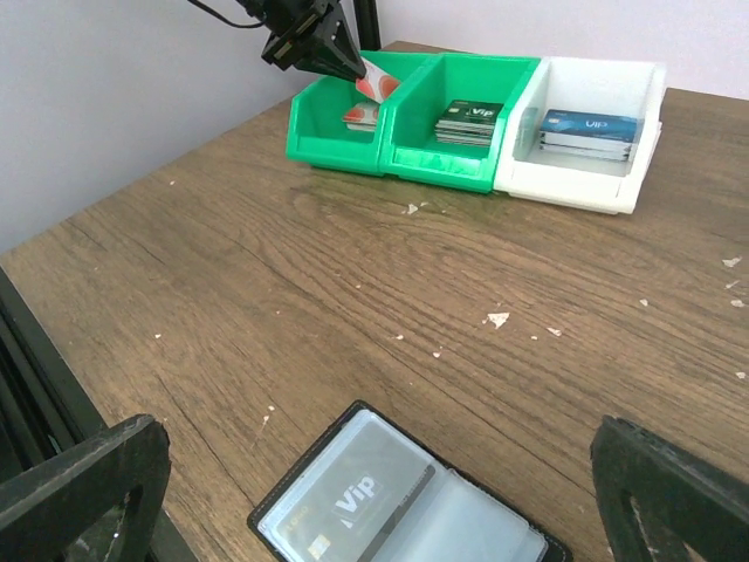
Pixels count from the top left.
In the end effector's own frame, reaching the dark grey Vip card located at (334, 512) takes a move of 25 millimetres to the left, 162 millimetres down and 110 millimetres forward.
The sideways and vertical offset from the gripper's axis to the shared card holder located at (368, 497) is 6 millimetres to the left and 157 millimetres down.
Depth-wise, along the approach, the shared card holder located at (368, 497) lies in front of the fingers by 116 millimetres.
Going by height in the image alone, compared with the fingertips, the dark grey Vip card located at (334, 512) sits lower.
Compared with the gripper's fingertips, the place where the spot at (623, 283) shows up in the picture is higher.
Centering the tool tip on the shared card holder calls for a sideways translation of 6 millimetres to the left.
